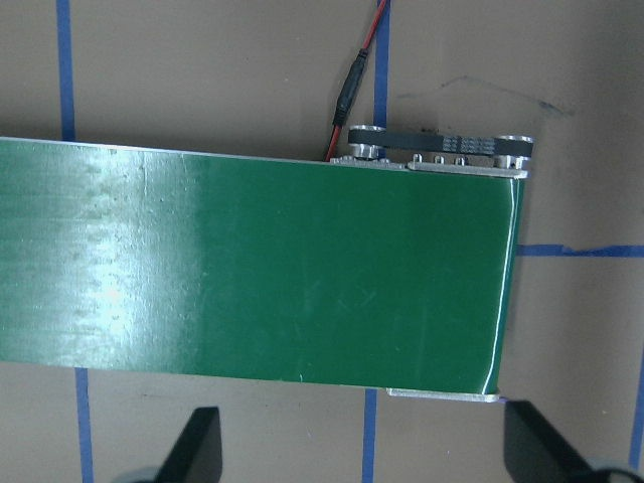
quick q: the spot at pixel x=581, y=110 under 0.6 meters from the cam? Answer: Yes
From where this photo was taken, how far away is the spot at pixel x=476, y=322, in m? Leave out the unit. Answer: 0.322
How far into the scene is the spot at pixel x=61, y=28, counting from the camera, in m? Leave out the unit. Answer: 0.348
Camera-to-spot at pixel x=332, y=49 range, in m? Leave out the unit. Answer: 0.355
